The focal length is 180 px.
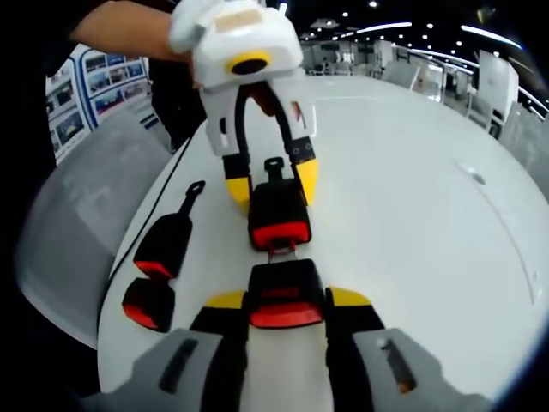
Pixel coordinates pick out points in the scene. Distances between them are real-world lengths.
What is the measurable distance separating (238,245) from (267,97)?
138mm

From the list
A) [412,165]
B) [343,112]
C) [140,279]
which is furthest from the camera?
[343,112]

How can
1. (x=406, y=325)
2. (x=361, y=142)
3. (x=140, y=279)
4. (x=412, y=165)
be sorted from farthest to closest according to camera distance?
(x=361, y=142), (x=412, y=165), (x=140, y=279), (x=406, y=325)

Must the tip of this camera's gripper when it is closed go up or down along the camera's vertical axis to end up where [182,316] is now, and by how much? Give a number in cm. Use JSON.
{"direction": "down", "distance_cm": 3.0}

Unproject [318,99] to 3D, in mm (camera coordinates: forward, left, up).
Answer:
(511, -122, 366)

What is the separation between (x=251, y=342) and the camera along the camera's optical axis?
0.105 m

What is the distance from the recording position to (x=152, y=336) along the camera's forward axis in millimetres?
104

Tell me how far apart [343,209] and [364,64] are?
633.4cm

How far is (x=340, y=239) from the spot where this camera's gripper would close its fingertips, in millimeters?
67

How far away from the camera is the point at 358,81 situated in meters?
0.870

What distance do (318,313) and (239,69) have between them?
15.5cm

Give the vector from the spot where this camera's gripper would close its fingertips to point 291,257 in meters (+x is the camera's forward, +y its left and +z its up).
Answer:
(0.025, -0.004, 0.022)

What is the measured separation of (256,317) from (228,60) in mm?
154

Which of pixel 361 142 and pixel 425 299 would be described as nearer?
pixel 425 299

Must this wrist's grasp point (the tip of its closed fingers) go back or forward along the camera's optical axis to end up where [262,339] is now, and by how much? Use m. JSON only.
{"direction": "back", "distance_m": 0.019}

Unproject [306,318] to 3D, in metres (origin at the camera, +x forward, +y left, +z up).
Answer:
(0.096, -0.015, -0.065)

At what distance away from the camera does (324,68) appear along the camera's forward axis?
429.8 centimetres

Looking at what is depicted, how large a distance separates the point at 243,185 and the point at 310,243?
0.260 ft

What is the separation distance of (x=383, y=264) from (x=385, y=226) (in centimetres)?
4.2

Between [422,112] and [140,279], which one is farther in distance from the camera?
[422,112]

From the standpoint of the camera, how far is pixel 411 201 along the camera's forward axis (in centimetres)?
17.1

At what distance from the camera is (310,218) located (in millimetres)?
178

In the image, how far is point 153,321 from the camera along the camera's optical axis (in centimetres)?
9.7

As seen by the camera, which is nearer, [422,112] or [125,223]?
[125,223]

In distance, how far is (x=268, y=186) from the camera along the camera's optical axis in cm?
17.8

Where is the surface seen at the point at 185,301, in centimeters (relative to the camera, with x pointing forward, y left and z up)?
(13.1, 8.6, -8.1)

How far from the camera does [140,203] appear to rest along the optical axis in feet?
0.873
